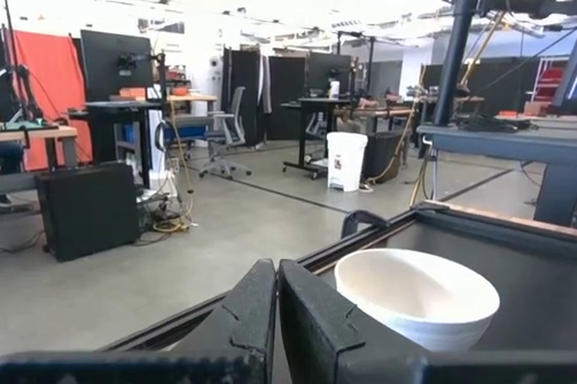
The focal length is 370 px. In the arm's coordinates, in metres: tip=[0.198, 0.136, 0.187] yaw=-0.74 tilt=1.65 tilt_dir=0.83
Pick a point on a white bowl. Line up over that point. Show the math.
White bowl: at (435, 302)
Where the gripper would land: below the picture
Gap right in the picture ≈ 0.199 m
Gap up in the picture ≈ 0.255 m
Picture right, in the arm's axes = (cos(yaw), sin(yaw)) = (cos(-0.74), sin(-0.74)) = (0.738, -0.674)
Picture up, in the arm's axes = (-sin(yaw), cos(yaw)) = (0.674, 0.738)
Move = gap right * picture right + gap up * picture up = 0.199 * (0.738, -0.674) + 0.255 * (0.674, 0.738) = (0.319, 0.054) m
Goal = tip + move = (0.198, 0.136) + (0.319, 0.054) = (0.517, 0.190) m
Length of the move = sqrt(0.319^2 + 0.054^2) = 0.324 m
Lined up before moving (within 0.02 m)? 0.324 >= 0.02, so no
